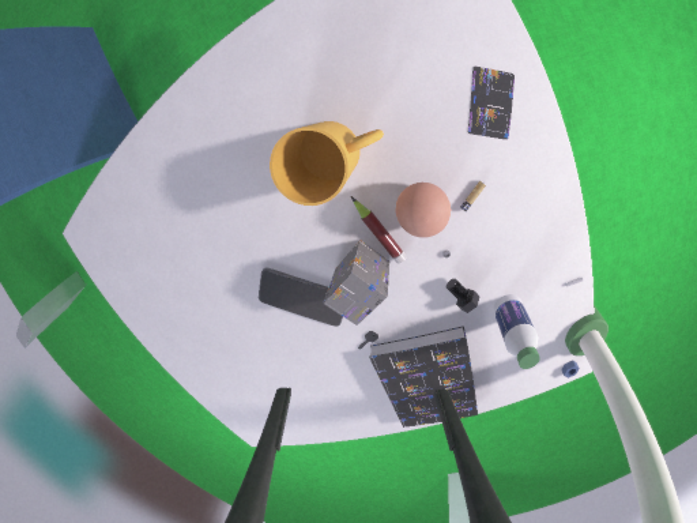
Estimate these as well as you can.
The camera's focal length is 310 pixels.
<question>Need the farther of the box located at (358, 283) and the spot at (538, 36) from the camera.</question>
<answer>The spot at (538, 36).</answer>
<question>Which of the two, the battery located at (473, 196) or the bolt located at (463, 296), is further from the camera?</question>
<answer>The bolt.</answer>
<question>What depth does the camera see the ball located at (422, 210) at?</question>
<answer>0.325 metres.</answer>
<question>In the actual world, the battery located at (473, 196) is how far from the ball located at (422, 210)?</question>
<answer>0.088 metres.</answer>
<question>The card located at (490, 102) — depth?</question>
<answer>0.309 metres.</answer>
<question>I wonder if the spot at (104, 281) is further away from the camera than the marker located at (380, 232). True or false?</question>
<answer>True.</answer>
